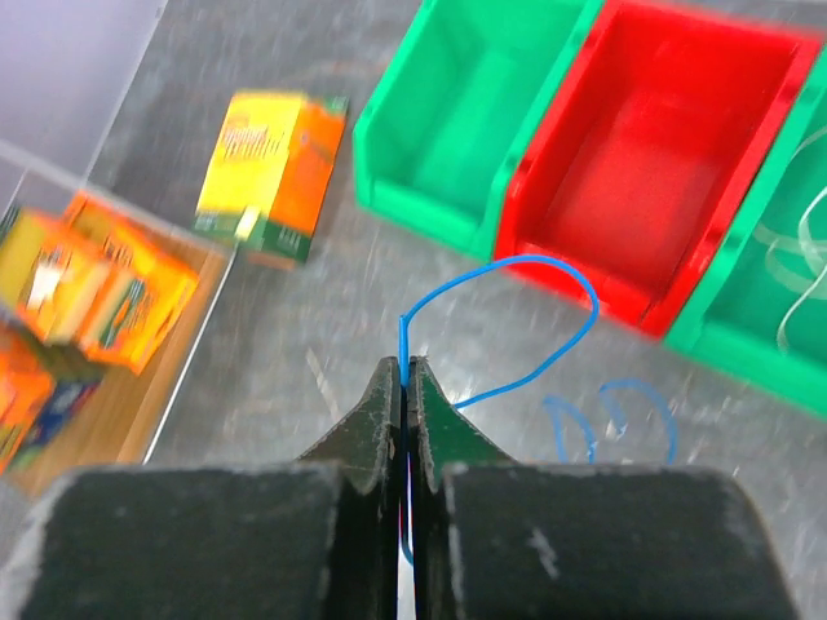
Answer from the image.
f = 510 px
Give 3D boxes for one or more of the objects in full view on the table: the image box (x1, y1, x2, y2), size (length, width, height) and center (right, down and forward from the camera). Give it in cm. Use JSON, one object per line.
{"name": "cardboard box", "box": [194, 92, 348, 265], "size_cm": [16.3, 7.3, 6.8], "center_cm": [-11.4, -12.0, 42.7]}

